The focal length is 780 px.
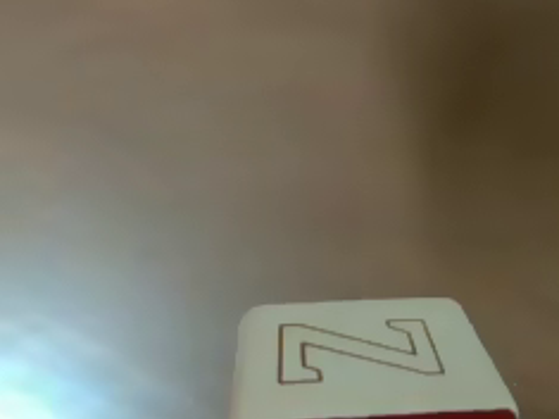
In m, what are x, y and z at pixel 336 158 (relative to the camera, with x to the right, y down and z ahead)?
(0.016, -0.014, 0.206)

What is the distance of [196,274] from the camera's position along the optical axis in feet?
0.683

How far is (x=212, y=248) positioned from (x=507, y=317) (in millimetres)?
83

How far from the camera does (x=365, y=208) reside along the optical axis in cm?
20.7

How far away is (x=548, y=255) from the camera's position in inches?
8.20

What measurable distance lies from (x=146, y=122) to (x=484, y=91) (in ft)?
0.294

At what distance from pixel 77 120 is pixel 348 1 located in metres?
0.077

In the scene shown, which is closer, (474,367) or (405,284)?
(474,367)

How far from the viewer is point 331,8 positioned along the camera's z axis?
0.202 m

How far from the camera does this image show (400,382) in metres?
0.083

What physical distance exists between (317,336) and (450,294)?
0.123 meters

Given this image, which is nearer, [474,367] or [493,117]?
[474,367]

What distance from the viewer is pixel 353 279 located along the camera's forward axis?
20.9 centimetres

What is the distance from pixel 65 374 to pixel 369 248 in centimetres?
8.7

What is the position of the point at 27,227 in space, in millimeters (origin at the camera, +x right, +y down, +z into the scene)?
(-64, 5, 207)

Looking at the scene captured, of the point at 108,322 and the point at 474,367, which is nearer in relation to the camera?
the point at 474,367

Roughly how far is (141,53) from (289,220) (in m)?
0.057

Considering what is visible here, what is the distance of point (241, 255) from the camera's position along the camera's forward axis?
20.8 centimetres

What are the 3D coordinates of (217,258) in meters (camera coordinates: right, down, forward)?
(-0.016, 0.013, 0.208)

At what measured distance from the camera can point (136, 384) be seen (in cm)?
21.1

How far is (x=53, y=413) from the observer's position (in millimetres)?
211
